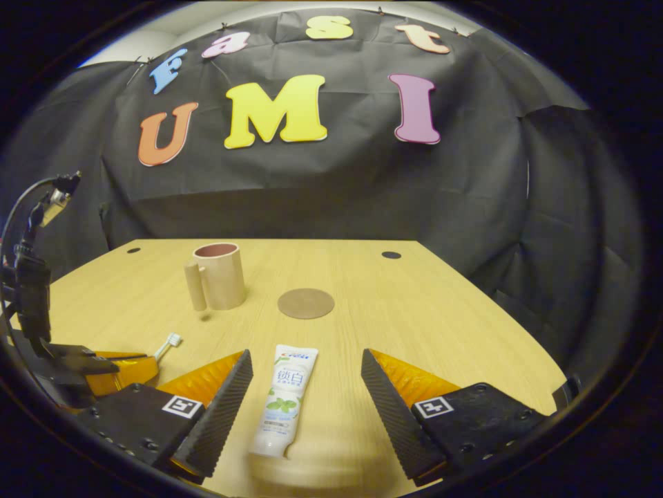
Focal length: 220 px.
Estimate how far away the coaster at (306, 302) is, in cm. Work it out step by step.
Physical span ≈ 8.8 cm
Opposite edges: (277, 303), (334, 303)
Apparent span = 334 - 277 = 57 px
Distance from the camera = focal length × physical span / apparent span = 220 × 8.8 / 57 = 34.0 cm
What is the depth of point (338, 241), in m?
0.671
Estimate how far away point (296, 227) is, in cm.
70.5
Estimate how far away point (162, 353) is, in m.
0.207
